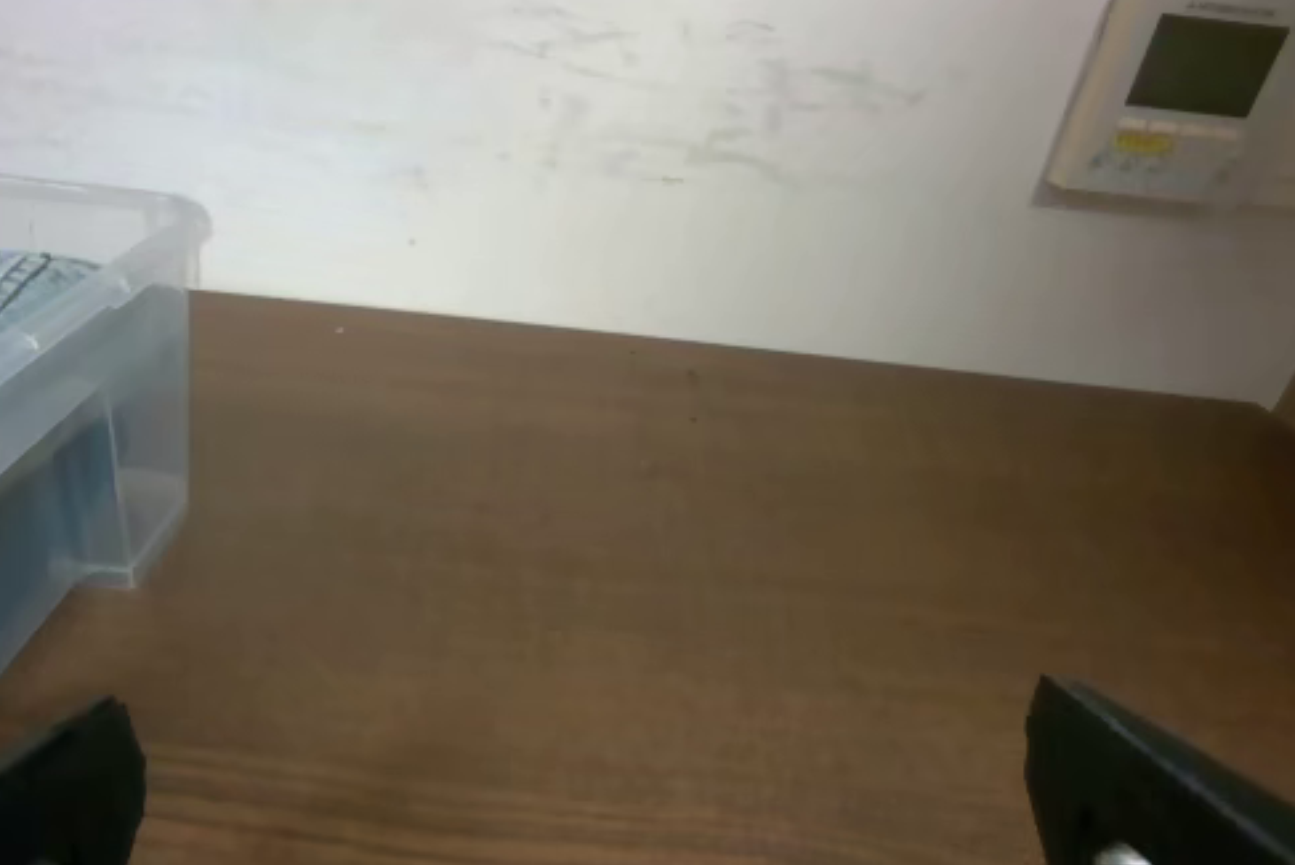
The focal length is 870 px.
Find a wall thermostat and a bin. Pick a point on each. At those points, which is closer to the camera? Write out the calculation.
Wall thermostat: at (1208, 89), depth ≈ 53.1 cm
Bin: at (107, 429), depth ≈ 30.3 cm
Compare the depths: 30.3 < 53.1
Closer to the camera: bin
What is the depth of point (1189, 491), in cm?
52.0
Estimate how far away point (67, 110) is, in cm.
56.2
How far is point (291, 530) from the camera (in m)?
0.389
